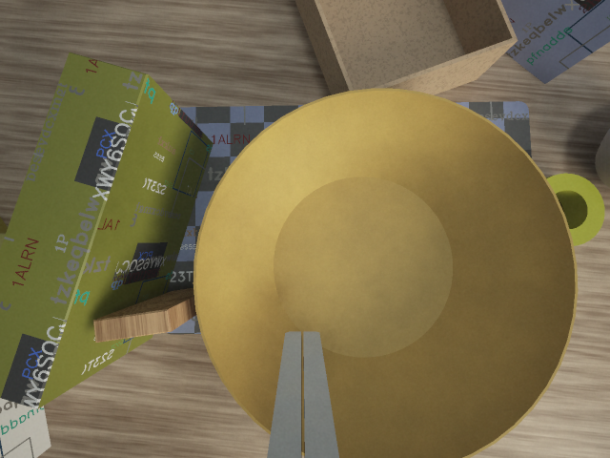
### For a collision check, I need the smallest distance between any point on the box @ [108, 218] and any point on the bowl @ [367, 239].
about 4.0 centimeters

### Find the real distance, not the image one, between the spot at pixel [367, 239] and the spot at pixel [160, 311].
about 15.7 centimeters

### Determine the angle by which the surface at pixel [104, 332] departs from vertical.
about 90°

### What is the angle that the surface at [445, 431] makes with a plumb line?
about 27°

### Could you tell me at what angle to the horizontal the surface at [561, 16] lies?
about 90°

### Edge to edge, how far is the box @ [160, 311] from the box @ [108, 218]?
about 0.4 centimeters

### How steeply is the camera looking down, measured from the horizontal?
about 87°

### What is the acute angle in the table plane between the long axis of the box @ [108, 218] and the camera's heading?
about 20°

